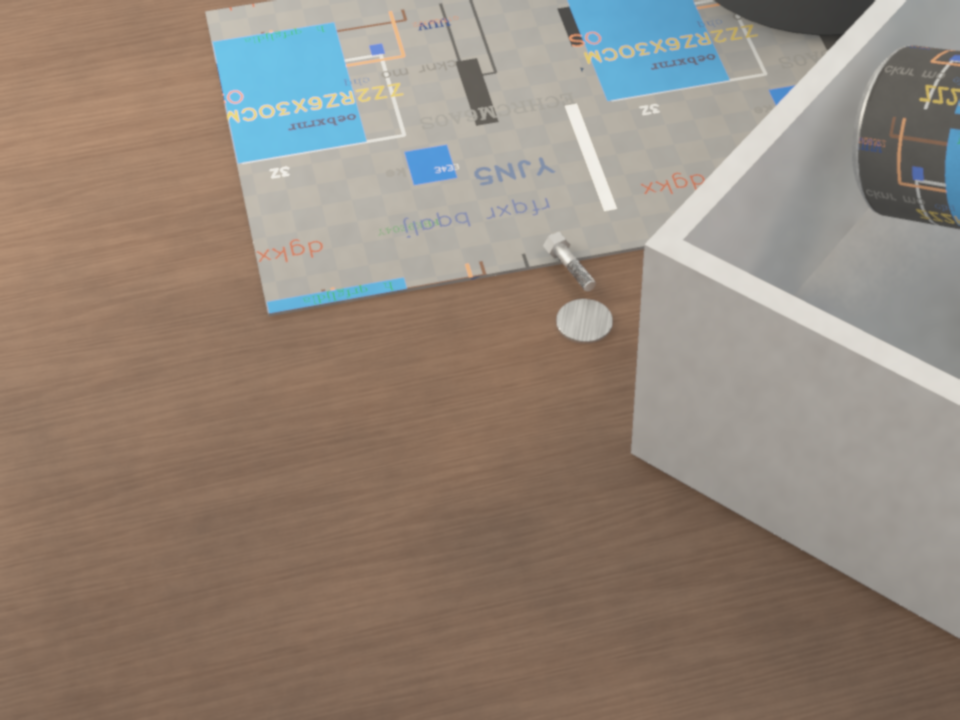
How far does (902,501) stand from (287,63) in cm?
39.2

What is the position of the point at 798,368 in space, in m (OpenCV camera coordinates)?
(0.110, 0.003, 0.673)

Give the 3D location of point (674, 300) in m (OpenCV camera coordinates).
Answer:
(0.069, -0.021, 0.693)

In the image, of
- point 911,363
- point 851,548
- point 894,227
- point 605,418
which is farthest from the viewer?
point 894,227

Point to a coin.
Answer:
(584, 321)

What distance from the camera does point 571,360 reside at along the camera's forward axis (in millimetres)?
809

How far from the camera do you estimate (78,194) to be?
34.55 inches

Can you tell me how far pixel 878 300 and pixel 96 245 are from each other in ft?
1.113

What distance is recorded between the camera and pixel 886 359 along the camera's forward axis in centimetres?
64.7

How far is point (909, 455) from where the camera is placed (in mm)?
666

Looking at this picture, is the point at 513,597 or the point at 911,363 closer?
the point at 911,363

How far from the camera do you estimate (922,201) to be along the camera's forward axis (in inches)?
28.46

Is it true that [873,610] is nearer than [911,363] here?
No

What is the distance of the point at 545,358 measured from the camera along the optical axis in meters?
0.810

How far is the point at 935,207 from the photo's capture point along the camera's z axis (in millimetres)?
722

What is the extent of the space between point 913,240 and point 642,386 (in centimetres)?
17.4

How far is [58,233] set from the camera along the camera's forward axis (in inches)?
33.93

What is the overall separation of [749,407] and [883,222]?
181 millimetres
